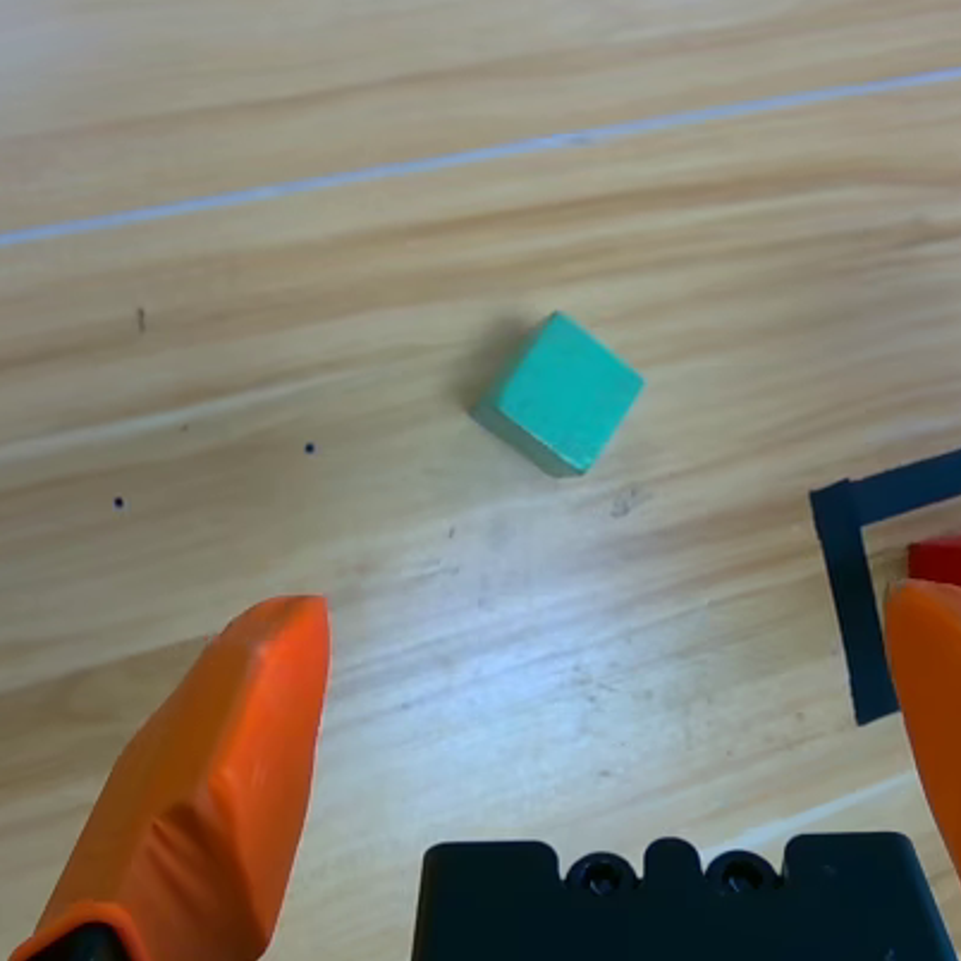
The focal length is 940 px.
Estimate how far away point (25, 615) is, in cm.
31.3
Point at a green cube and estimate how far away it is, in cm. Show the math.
Location: (560, 402)
Edge pixels: (515, 363), (609, 438)
Apparent size = √((609 − 515)² + (438 − 363)²) = 120 px
Physical size ≈ 4.0 cm
Depth = focal length × physical size ÷ apparent size = 940 × 4.0 ÷ 120 = 31.3 cm
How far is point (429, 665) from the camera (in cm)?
35.0
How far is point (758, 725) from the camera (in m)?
0.388
